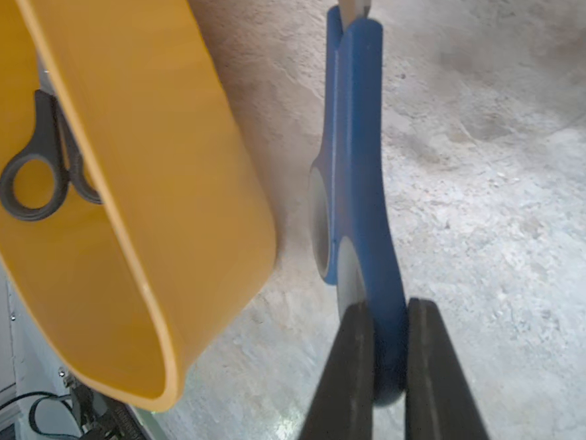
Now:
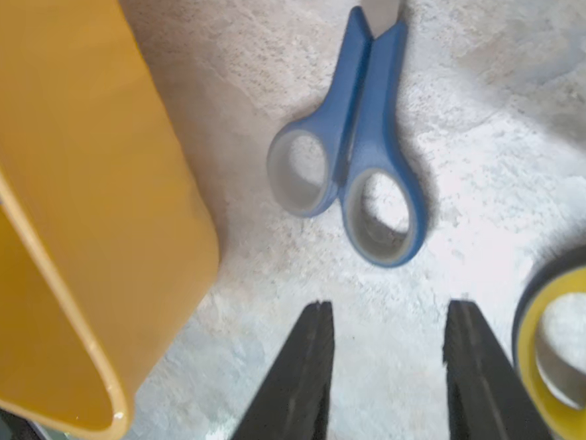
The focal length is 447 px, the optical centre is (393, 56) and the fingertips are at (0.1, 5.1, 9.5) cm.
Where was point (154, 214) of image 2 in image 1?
[226, 213]
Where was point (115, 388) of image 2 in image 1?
[171, 363]
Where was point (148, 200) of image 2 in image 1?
[220, 200]
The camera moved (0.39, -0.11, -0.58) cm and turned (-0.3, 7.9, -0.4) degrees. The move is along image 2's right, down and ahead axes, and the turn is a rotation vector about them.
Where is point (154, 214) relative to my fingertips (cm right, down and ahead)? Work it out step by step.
In image 1: (226, 213)
Lens distortion: small
Corrected for the turn = (226, 213) rotated by (0.3, -7.9, 0.4) degrees = (151, 219)
Shift in y = 219 - 214 = 5 px, too small to triangulate
Depth by eye ≈ 16.7 cm
Right of the camera ≈ -8.9 cm
Down from the camera ≈ 5.5 cm
From the fingertips = (right, down, depth) - fingertips = (-8.9, 5.5, 16.7) - (0.1, 5.1, 9.5) = (-9.0, 0.4, 7.2) cm
Between the fingers? no
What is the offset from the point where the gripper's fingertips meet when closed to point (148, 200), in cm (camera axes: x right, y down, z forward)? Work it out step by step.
In image 1: (220, 200)
Lens distortion: small
Corrected for the turn = (220, 200) rotated by (0.3, -7.9, 0.4) degrees = (144, 205)
Shift in y = 205 - 200 = 5 px, too small to triangulate
Depth by eye ≈ 16.5 cm
Right of the camera ≈ -9.1 cm
Down from the camera ≈ 5.0 cm
From the fingertips = (right, down, depth) - fingertips = (-9.1, 5.0, 16.5) - (0.1, 5.1, 9.5) = (-9.2, -0.1, 7.0) cm
Between the fingers? no
